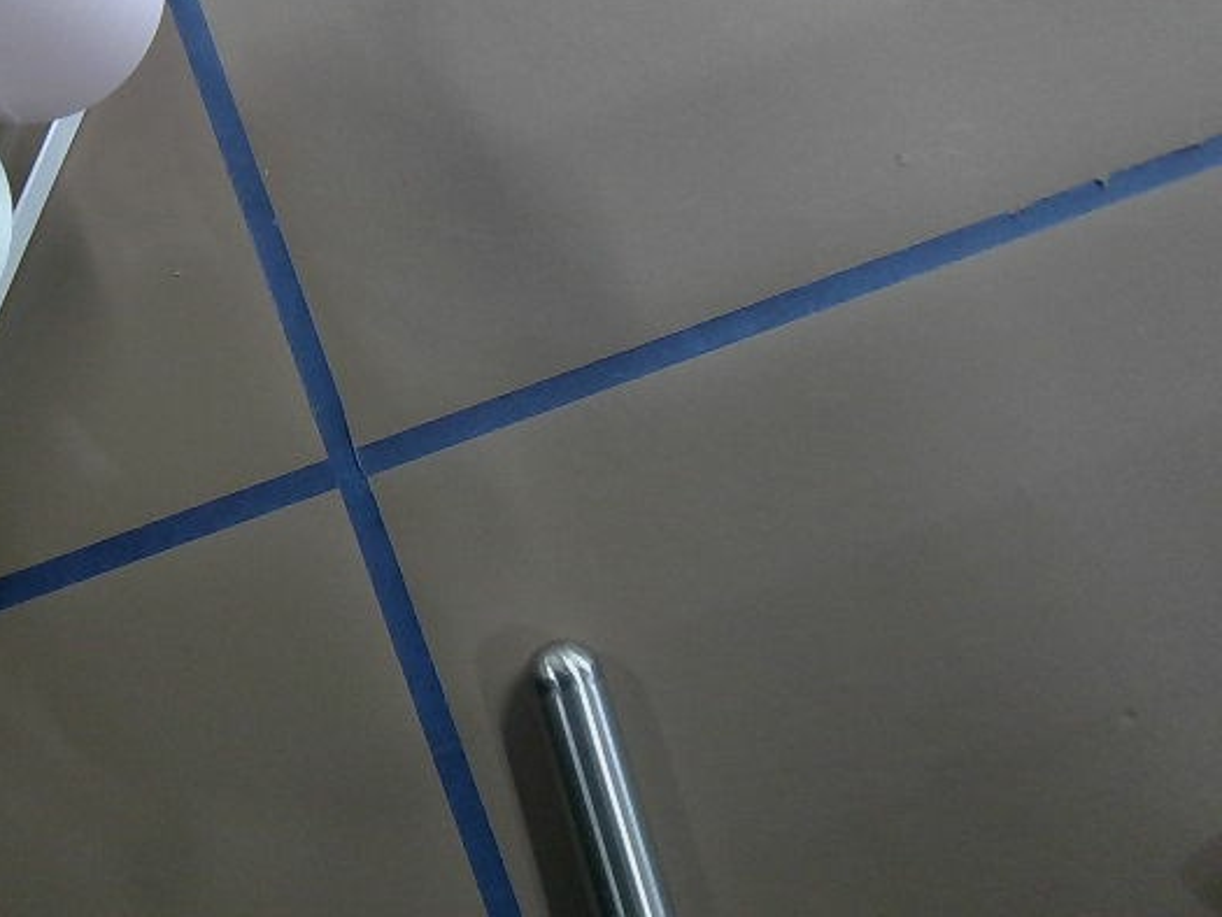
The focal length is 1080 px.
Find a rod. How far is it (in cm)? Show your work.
Pixel: (566, 673)
Endpoints: (567, 793), (629, 774)
Apparent size = √((629 - 567)² + (793 - 774)²) = 65 px
Physical size ≈ 2.0 cm
Distance from the camera = focal length × physical size / apparent size = 1080 × 2.0 / 65 = 33.2 cm
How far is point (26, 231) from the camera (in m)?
0.352
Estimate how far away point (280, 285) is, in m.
0.354
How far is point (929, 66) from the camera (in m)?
0.363
